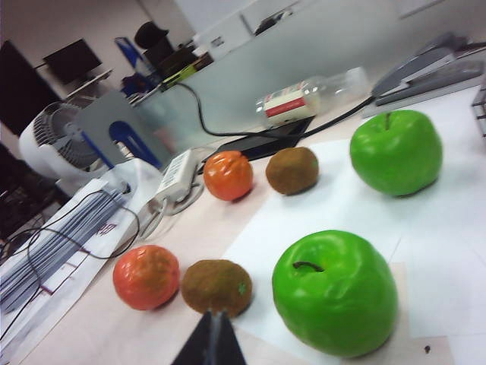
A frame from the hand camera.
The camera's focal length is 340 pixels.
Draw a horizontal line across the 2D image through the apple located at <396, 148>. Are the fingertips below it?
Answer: Yes.
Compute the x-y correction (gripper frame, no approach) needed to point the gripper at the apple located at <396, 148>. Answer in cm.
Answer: The gripper should go 13.5 cm to the right and 5.3 cm down.
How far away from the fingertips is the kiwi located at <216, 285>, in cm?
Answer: That's about 22.4 cm.
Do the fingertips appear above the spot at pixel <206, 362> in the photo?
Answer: Yes.
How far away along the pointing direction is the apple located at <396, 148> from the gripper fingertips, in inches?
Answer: 8.5 in in the pointing direction.
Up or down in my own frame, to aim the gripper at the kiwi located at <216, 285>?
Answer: To aim directly at the kiwi located at <216, 285>, the end effector must shift, in its own frame, down.
